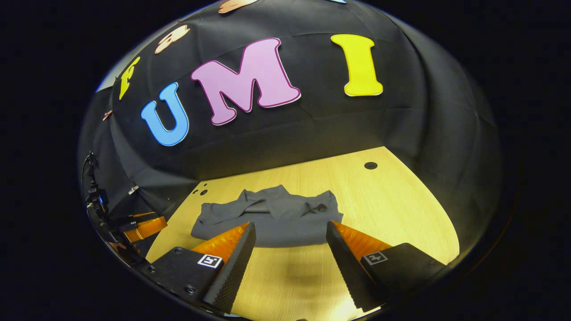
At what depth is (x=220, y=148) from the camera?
1.948 feet

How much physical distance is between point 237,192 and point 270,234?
0.316 metres

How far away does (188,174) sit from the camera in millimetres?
722

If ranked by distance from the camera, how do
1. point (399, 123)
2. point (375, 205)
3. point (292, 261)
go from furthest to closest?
1. point (399, 123)
2. point (375, 205)
3. point (292, 261)

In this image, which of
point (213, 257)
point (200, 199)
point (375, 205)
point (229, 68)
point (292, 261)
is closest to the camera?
point (213, 257)

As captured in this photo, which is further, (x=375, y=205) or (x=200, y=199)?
(x=200, y=199)

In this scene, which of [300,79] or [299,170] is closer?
[300,79]

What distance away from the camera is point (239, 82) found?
394 mm

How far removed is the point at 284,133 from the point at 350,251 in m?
0.511

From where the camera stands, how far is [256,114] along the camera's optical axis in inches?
18.99

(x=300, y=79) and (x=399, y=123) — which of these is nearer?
(x=300, y=79)

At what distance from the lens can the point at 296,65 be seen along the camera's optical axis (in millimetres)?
357

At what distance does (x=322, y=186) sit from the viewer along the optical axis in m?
0.475

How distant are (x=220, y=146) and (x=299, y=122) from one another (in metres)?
0.362

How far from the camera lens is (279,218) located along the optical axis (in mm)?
392

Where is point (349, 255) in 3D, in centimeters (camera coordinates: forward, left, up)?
(7.5, -4.6, -7.4)

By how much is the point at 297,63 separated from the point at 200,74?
0.354 m

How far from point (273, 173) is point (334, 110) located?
40.3cm

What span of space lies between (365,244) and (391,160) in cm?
51.1

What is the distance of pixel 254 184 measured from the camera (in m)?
0.617

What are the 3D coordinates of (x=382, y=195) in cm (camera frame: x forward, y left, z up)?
(33.3, -27.7, -10.0)

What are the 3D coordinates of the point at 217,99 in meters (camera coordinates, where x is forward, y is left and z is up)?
(0.430, 0.250, 0.269)

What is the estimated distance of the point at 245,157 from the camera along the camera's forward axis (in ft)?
2.088
